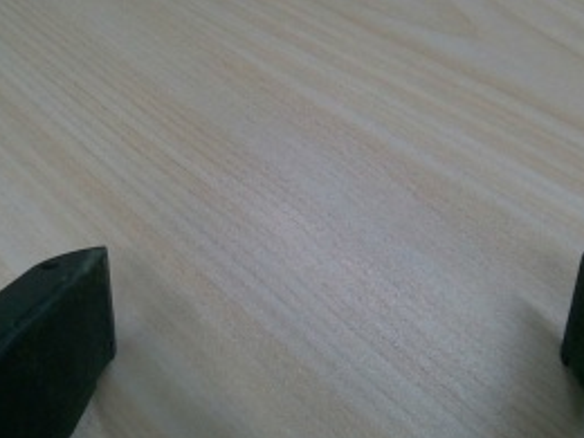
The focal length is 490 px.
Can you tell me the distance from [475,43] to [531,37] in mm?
17

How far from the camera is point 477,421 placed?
0.092 metres

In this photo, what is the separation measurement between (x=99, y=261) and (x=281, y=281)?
0.131ft

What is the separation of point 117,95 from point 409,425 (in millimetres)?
107

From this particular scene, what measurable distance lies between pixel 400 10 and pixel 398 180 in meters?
0.062

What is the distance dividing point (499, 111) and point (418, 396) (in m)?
0.078

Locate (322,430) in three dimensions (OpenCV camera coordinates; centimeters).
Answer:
(0.6, 4.0, 9.1)

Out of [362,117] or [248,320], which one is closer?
[248,320]

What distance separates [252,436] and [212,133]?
0.073 metres

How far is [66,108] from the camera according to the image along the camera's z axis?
0.129 metres

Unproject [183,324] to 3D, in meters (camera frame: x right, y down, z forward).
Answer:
(-0.023, 0.022, 0.101)

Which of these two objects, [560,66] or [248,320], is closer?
[248,320]

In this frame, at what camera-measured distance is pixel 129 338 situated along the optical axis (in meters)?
0.099

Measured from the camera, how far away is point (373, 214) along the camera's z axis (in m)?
0.114

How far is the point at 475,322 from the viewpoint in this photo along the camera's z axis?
102mm

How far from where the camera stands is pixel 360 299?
0.340ft

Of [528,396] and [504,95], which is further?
[504,95]

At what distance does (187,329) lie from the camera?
0.100 metres

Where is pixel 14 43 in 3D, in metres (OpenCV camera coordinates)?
(-0.080, -0.050, 0.141)

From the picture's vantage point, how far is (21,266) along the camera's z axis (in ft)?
0.350

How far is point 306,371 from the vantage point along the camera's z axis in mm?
96
